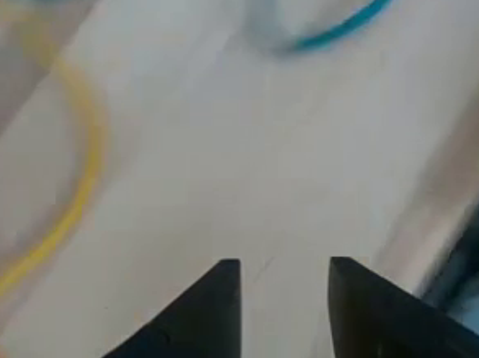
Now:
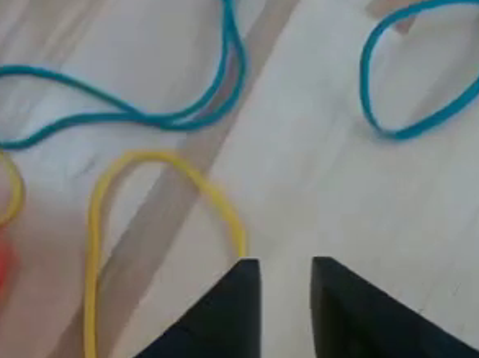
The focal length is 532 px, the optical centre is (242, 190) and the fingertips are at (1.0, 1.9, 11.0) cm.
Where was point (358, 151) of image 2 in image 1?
[243, 60]
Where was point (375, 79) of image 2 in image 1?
out of view
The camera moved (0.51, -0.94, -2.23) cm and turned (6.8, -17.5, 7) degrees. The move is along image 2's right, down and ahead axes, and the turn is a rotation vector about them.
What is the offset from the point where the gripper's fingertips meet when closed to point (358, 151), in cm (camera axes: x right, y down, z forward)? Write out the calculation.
Same point in image 1: (243, 60)
Lens distortion: small
With the camera's turn undone = (243, 60) rotated by (-6.8, 17.5, -7) degrees = (396, 112)
Shift in y = 112 - 151 = -39 px
Pixels from centre = 112 - 190 = -78 px
Depth = (focal length * move down - pixels from centre * move ahead) / shift = (532 * (-0.94) - (-78) * (-2.23)) / (-39) = (-500.08 - 173.94) / (-39) = -674.02 / (-39) = 17.3 cm
Right of the camera = (x - centre x) * depth / focal length = (358 - 242) * 17.3 / 532 = 3.8 cm
Down from the camera = (y - centre y) * depth / focal length = (151 - 190) * 17.3 / 532 = -1.3 cm
From the fingertips = (right, down, depth) - fingertips = (3.8, -1.3, 17.3) - (1.0, 1.9, 11.0) = (2.8, -3.2, 6.3) cm
Between the fingers? no
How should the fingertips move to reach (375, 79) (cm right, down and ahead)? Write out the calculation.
Same point in image 1: out of view, so can't triangulate
Depth ≈ 17.0 cm
Right of the camera = (x - centre x) * depth / focal length = (375 - 242) * 17.0 / 532 = 4.2 cm
Down from the camera = (y - centre y) * depth / focal length = (79 - 190) * 17.0 / 532 = -3.5 cm
From the fingertips = (right, down, depth) - fingertips = (4.2, -3.5, 17.0) - (1.0, 1.9, 11.0) = (3.2, -5.4, 6.0) cm
Between the fingers? no
